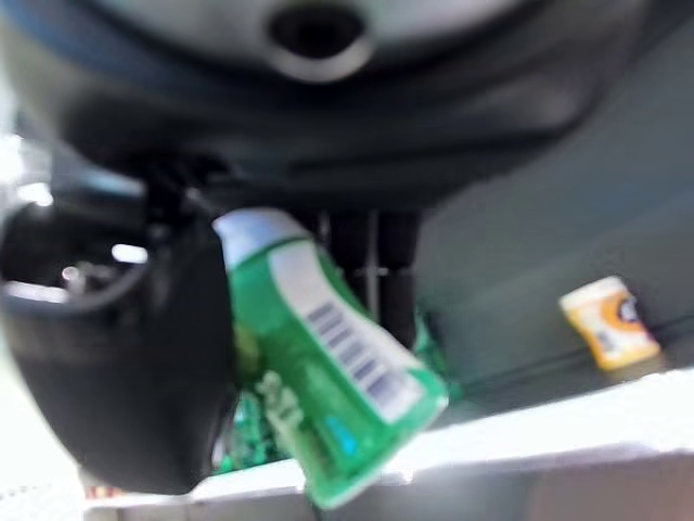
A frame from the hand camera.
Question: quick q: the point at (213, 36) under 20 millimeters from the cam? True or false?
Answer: False

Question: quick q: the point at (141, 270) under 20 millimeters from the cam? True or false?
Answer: False

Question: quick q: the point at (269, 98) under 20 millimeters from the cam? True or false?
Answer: False

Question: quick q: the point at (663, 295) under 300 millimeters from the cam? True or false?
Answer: False

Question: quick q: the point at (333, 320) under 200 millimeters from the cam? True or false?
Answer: True

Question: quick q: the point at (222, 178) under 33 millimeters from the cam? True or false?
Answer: False

